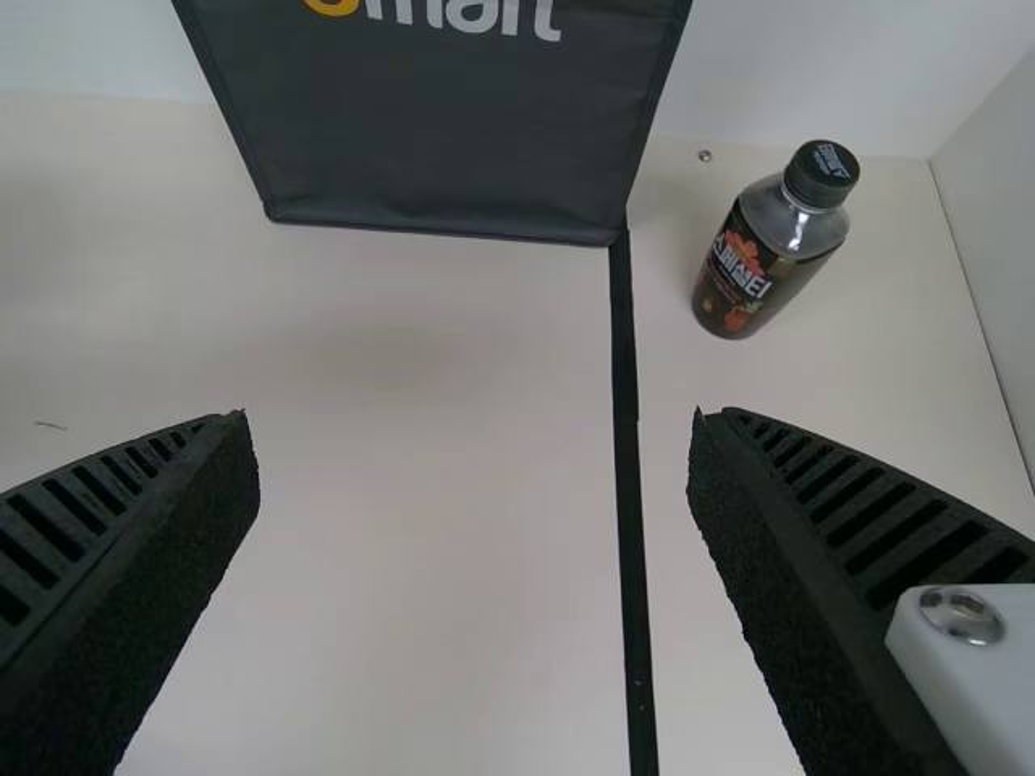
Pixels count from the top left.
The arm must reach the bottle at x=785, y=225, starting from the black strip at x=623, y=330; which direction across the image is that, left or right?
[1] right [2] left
[1]
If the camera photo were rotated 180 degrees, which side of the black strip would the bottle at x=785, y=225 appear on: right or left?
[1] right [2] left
[2]
